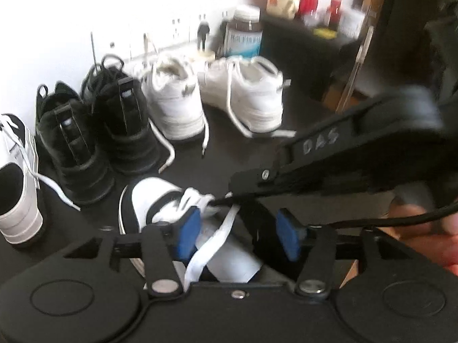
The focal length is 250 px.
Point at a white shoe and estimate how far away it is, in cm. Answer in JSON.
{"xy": [246, 88], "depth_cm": 43.1}
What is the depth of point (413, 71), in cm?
255.7
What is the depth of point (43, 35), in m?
0.328
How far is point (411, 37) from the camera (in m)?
2.339
